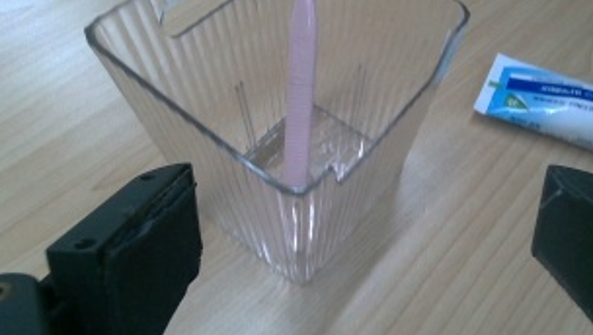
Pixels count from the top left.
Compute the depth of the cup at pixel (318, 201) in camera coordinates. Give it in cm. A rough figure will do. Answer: approx. 14 cm
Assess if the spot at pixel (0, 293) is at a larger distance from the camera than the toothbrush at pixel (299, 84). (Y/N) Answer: N
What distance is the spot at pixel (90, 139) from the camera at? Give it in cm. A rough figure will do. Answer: approx. 27 cm
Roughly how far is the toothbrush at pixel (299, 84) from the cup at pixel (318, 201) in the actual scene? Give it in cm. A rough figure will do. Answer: approx. 7 cm
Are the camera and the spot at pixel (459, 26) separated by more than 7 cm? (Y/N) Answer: Y
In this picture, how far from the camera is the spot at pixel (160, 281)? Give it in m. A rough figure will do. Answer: approx. 0.08 m
